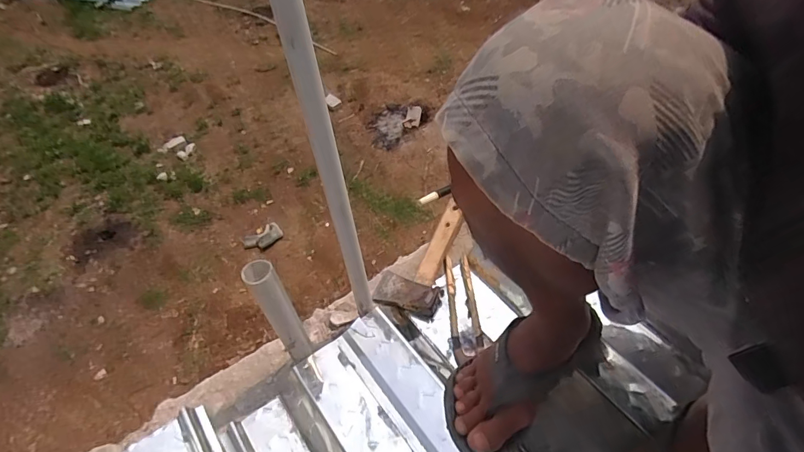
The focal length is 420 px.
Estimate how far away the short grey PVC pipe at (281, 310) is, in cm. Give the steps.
Edge pixels: (250, 262), (309, 355)
Physical size ~ 13.2 cm
Size in pixels = sqrt((309 - 250)**2 + (355 - 262)**2) = 110 px
Distance = focal length * physical size / size in pixels = 420 * 13.2 / 110 = 50.4 cm
